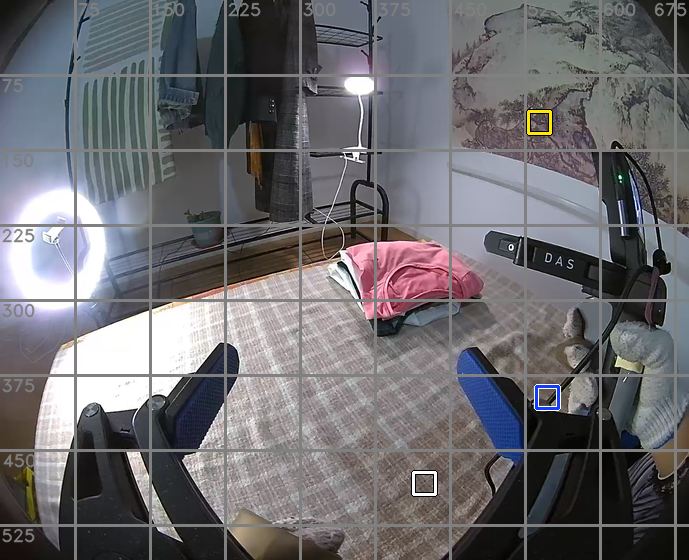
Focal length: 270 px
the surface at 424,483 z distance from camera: 23 centimetres.
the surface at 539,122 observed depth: 68 centimetres.
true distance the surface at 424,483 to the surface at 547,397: 25 centimetres.
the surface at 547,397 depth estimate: 30 centimetres.
